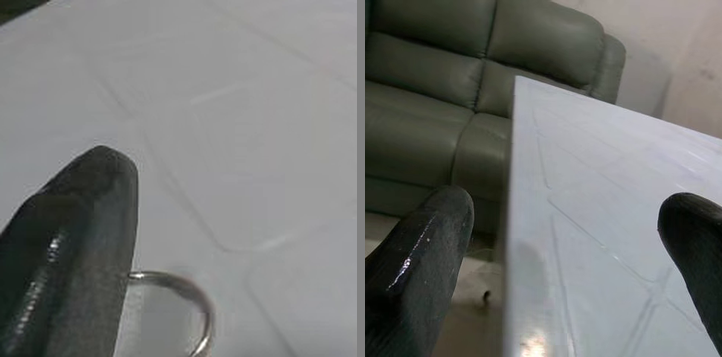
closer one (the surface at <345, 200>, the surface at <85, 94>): surface at <345, 200>
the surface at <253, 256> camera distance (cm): 18.0
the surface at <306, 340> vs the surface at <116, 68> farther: surface at <116, 68>
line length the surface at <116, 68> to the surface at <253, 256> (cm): 18.5
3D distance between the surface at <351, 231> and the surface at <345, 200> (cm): 1.7
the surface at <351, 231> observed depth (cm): 18.4
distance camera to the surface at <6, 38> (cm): 40.2
